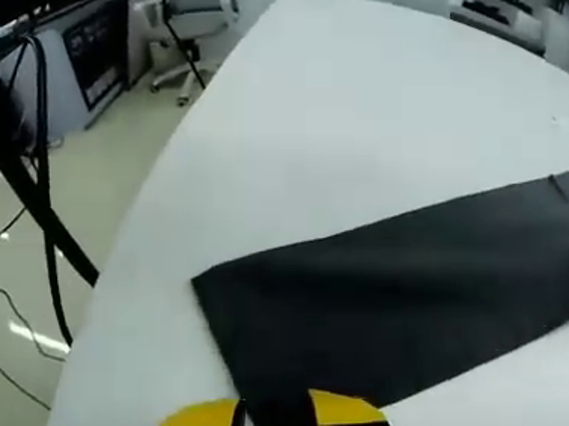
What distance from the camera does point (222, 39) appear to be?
1803 millimetres

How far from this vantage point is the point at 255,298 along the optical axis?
15.1cm

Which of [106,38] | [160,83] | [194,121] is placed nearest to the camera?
[194,121]

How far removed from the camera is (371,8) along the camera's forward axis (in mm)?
668

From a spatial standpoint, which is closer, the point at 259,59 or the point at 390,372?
the point at 390,372

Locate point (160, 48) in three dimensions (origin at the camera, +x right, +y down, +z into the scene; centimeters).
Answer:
(-82.4, -116.3, 188.4)

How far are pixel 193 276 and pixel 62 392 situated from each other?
0.312 feet

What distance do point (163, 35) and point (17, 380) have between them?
1804mm

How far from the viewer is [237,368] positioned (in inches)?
5.03

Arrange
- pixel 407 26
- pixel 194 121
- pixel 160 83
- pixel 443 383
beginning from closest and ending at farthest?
pixel 443 383, pixel 194 121, pixel 407 26, pixel 160 83

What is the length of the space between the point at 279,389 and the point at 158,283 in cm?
8.2

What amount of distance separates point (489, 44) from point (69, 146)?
77.63 inches

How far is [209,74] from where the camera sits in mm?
1887

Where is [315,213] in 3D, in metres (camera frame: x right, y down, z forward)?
(0.018, 0.000, 0.191)

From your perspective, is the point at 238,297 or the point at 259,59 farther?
the point at 259,59

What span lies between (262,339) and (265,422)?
0.127 ft

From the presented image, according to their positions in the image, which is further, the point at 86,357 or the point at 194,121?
the point at 194,121

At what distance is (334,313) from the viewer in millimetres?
147

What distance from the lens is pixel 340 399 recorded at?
0.094 metres

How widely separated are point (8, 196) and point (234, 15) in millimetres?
1597

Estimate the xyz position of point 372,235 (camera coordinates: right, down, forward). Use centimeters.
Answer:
(5.1, 1.2, 17.9)

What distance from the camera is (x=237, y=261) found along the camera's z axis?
0.544 feet

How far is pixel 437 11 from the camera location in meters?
0.819
